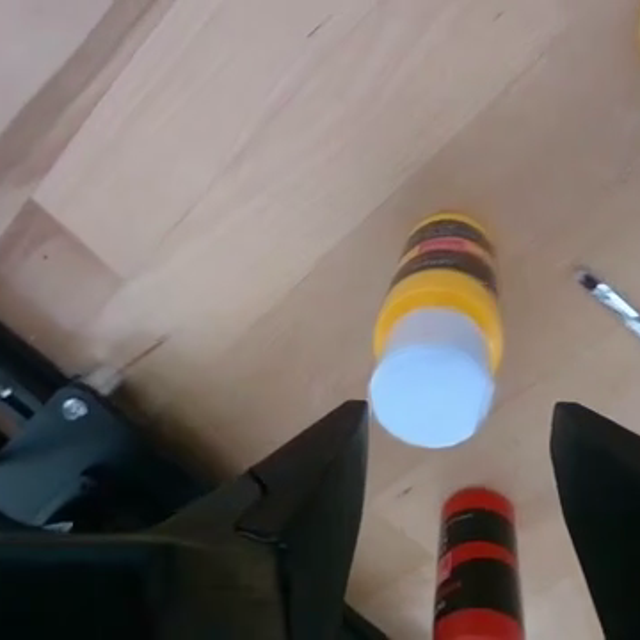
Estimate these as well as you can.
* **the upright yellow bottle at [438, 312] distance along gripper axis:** 32 mm
